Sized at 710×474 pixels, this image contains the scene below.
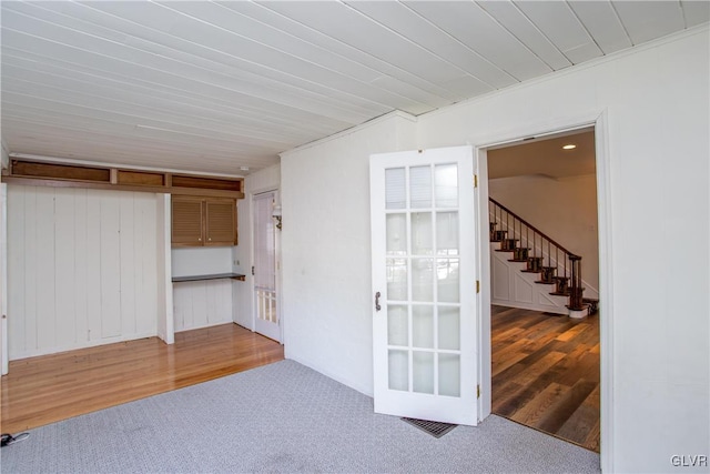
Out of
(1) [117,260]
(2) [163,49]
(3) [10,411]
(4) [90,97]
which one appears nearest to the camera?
(2) [163,49]

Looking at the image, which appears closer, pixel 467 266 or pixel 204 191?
pixel 467 266

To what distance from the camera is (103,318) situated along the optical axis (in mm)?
5000

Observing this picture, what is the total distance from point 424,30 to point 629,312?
1950mm

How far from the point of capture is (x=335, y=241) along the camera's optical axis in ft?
11.7

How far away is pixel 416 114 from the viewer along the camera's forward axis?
10.1 ft

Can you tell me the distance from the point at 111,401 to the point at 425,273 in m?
3.08

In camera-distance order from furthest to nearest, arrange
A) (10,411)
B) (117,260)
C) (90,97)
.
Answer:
1. (117,260)
2. (10,411)
3. (90,97)

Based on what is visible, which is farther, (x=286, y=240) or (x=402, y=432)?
(x=286, y=240)

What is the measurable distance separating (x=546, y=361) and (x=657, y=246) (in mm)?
2564

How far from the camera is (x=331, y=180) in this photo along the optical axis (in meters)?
3.63

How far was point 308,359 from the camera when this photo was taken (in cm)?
400

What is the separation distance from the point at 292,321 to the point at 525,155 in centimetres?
394

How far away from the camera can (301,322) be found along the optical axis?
4.11 m

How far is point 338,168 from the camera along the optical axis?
3.54m

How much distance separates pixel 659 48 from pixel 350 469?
9.91 ft

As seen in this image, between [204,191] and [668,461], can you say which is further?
[204,191]

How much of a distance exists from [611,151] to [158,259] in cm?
559

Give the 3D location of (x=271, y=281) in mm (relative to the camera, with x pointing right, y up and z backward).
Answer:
(-1230, -652, -5195)

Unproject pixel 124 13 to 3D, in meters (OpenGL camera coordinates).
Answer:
(-1.04, 1.01, -1.60)

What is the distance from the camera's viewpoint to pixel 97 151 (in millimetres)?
4020

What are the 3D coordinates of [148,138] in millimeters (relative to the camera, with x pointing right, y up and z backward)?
(-2063, 984, -3527)

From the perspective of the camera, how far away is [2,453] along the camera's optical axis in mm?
2439
